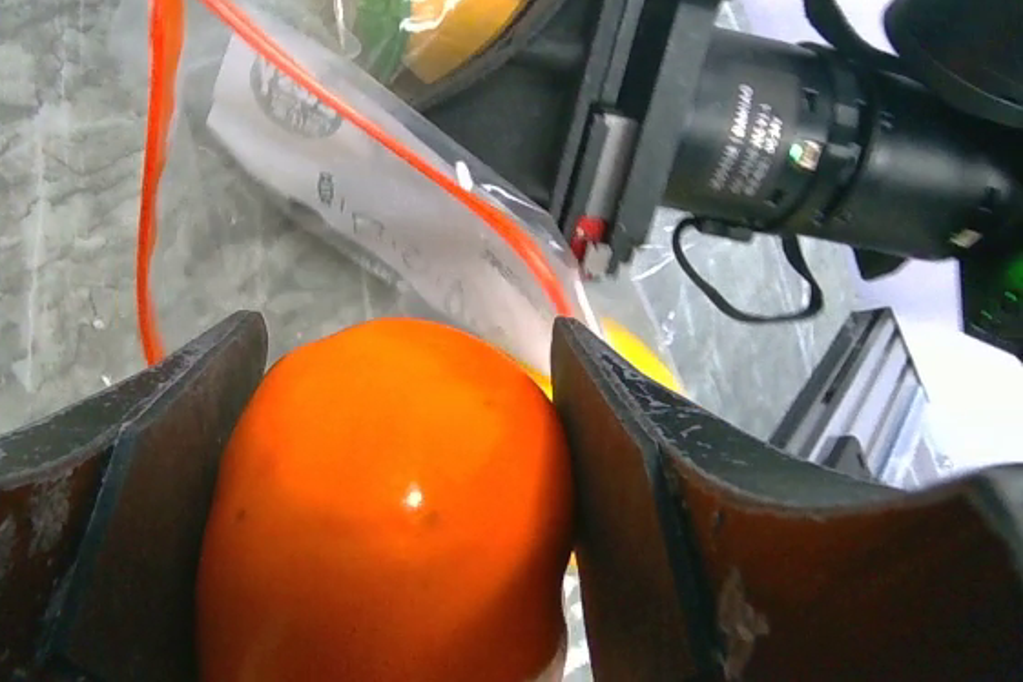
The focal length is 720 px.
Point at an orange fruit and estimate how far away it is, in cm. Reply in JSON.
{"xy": [389, 535], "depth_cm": 8.9}
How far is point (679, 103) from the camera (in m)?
0.184
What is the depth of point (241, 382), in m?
0.127
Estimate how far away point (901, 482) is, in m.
0.536
